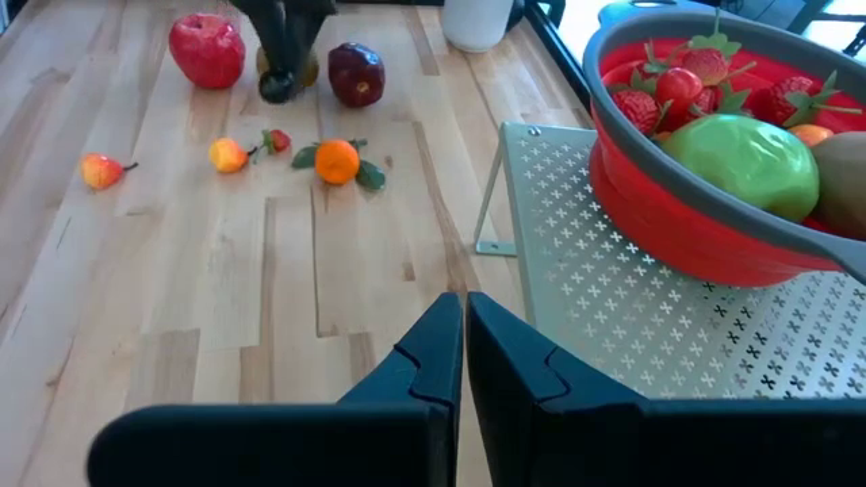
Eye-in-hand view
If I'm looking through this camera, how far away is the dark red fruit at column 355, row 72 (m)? Looks like 0.487 meters.
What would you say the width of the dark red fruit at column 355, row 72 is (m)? It measures about 0.062 meters.
